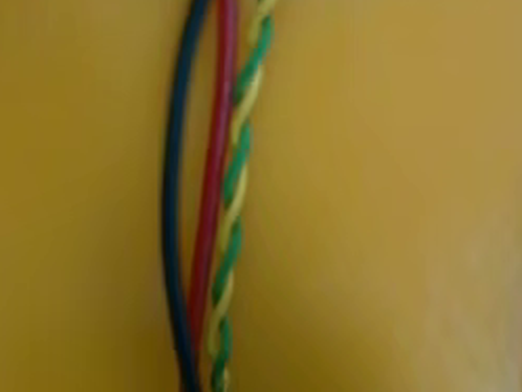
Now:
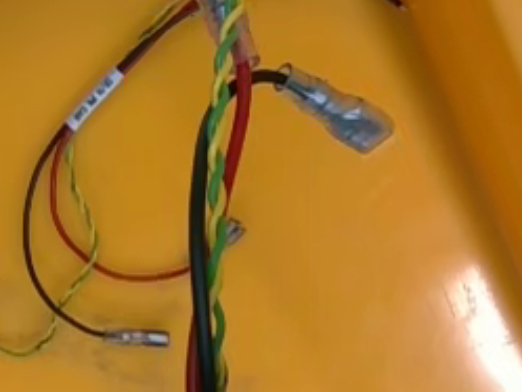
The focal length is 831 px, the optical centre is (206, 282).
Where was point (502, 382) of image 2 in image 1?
out of view
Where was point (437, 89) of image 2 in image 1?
out of view
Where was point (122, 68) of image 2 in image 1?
out of view
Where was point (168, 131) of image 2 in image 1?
out of view
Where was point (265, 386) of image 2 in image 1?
out of view
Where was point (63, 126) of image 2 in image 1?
out of view
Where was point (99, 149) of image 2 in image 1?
out of view
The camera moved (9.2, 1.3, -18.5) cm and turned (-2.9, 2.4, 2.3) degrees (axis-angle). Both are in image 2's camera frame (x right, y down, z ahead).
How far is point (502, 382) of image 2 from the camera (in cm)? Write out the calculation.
Match in image 1: out of view, so can't triangulate
Depth by eye ≈ 29.5 cm
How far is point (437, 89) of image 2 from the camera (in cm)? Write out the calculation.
Match in image 1: out of view, so can't triangulate
Depth by eye ≈ 26.0 cm
